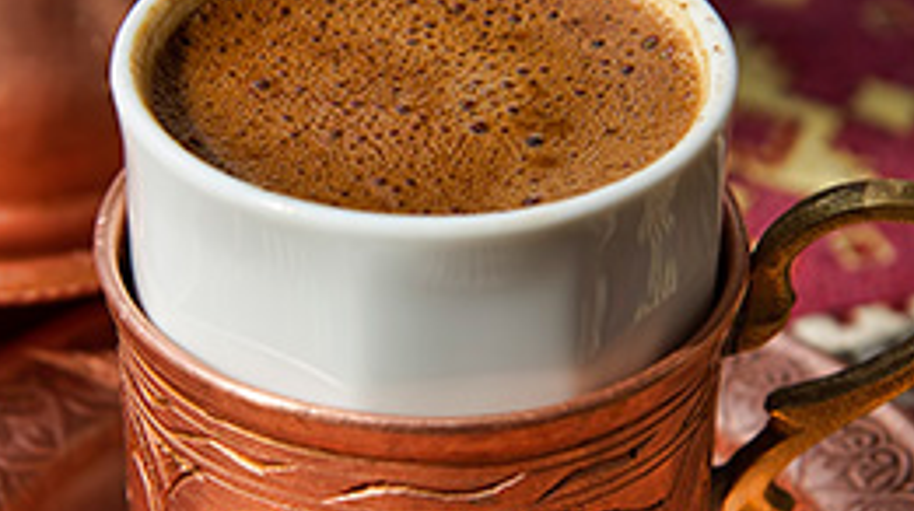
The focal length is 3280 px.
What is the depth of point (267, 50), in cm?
33.8
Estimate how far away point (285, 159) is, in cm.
32.5
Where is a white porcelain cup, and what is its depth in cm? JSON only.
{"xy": [421, 267], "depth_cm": 30.5}
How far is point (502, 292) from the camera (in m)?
0.31
